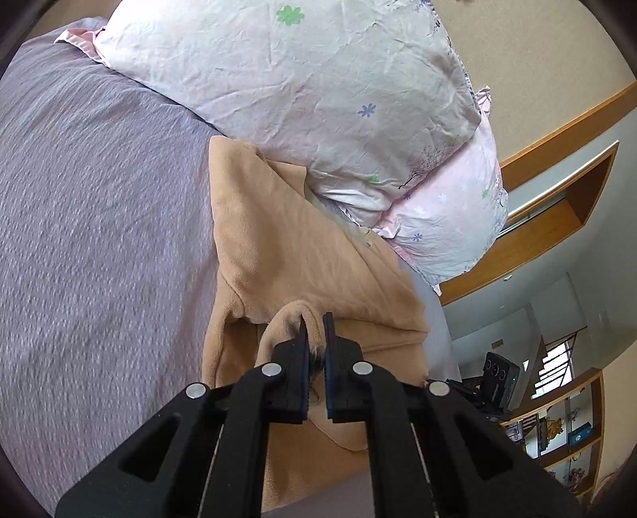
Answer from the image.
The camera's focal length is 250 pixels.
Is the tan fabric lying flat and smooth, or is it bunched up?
It is bunched and folded over itself.
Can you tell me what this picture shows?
A black two-fingered gripper is over a tan piece of fabric on a bed with a grey-purple cover and floral pillows, with a room and shelves visible to the right.
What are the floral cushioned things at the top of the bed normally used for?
Resting your head while sleeping.
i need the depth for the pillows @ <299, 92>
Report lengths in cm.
roughly 19.6 cm
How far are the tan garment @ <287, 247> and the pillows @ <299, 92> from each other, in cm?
roughly 15.1 cm
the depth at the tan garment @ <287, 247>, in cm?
roughly 21.6 cm
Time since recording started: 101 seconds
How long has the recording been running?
The recording has been running for 101 seconds.
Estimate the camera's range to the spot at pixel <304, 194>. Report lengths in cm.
roughly 29.9 cm
